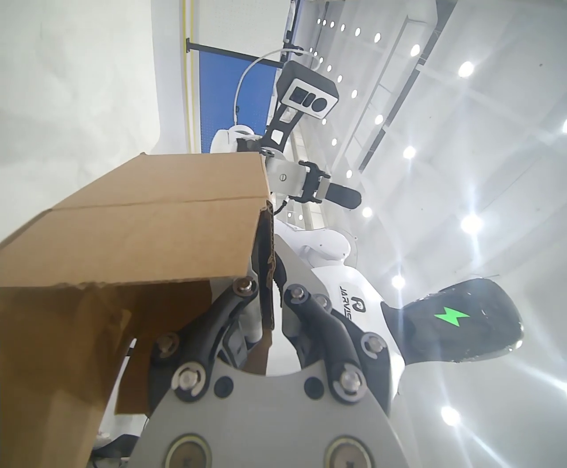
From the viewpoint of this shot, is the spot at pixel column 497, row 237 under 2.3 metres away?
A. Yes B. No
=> B
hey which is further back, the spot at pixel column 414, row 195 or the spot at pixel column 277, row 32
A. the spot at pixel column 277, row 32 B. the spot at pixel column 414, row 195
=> B
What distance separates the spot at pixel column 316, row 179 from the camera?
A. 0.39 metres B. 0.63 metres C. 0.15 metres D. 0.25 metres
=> D
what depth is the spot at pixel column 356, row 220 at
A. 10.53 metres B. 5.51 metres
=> B
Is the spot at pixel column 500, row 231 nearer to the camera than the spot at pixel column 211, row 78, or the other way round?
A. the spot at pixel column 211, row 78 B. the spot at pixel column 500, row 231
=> A
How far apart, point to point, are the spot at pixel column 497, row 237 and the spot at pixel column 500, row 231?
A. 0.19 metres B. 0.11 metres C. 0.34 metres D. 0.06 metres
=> B
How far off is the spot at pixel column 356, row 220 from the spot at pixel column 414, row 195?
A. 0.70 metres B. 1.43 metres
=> B
